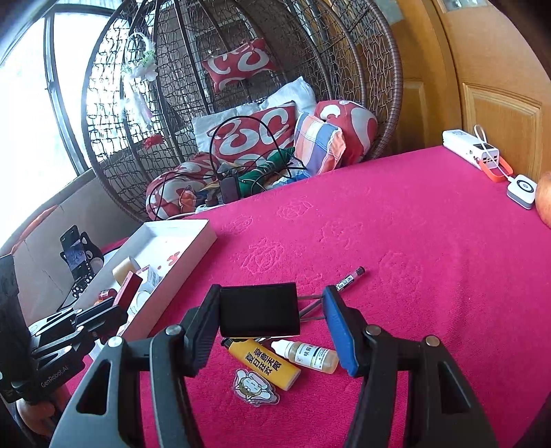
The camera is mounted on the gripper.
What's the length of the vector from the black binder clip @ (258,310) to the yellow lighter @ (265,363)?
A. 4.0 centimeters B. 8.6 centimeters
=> B
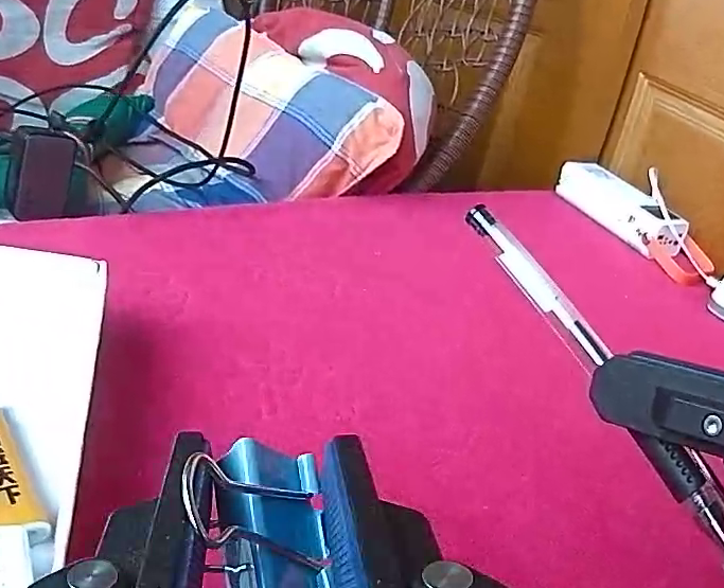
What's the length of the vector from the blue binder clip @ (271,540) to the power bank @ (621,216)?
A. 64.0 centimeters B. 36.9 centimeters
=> A
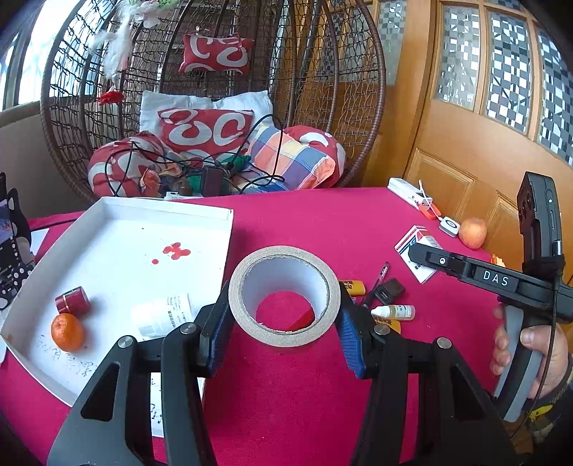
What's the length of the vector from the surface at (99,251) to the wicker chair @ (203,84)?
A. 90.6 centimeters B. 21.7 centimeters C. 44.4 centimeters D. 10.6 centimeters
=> A
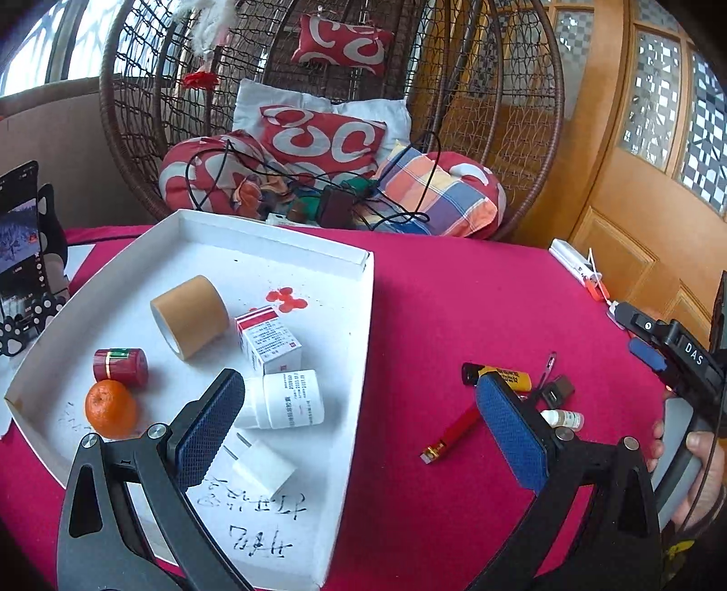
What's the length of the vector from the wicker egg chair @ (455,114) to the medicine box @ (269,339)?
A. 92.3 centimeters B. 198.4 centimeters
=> A
